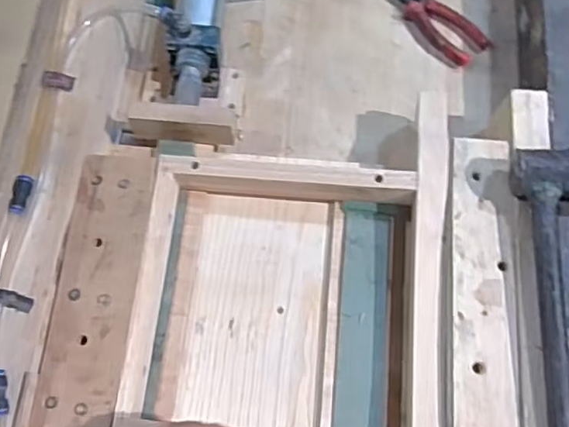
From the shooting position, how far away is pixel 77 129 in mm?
620

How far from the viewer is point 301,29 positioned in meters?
0.771

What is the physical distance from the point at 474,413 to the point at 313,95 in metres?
0.398

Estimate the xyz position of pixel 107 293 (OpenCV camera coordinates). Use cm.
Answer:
(-17.6, 8.0, 56.6)

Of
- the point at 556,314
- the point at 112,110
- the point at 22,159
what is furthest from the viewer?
the point at 112,110

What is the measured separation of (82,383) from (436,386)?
32.7 cm

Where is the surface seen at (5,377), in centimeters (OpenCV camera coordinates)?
(-25.3, 14.9, 50.8)

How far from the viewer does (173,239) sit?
634 mm

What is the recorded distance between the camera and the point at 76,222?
0.590 metres

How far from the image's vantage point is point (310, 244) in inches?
25.42

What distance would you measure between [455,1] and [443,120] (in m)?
0.235

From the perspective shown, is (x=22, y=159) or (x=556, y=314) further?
(x=22, y=159)

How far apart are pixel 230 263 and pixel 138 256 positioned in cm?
10.4

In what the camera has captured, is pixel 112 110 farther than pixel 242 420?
Yes

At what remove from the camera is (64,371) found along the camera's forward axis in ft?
1.759

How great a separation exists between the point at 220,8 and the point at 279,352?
41.0 centimetres

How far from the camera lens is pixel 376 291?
61.4 centimetres

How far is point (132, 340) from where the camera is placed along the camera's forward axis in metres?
0.553

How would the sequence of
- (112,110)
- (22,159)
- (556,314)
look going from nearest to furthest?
1. (556,314)
2. (22,159)
3. (112,110)

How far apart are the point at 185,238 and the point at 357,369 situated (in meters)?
0.229

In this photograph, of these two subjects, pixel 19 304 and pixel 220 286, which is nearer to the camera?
pixel 19 304

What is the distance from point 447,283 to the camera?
56.9 centimetres

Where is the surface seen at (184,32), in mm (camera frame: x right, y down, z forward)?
(-114, -201, 661)
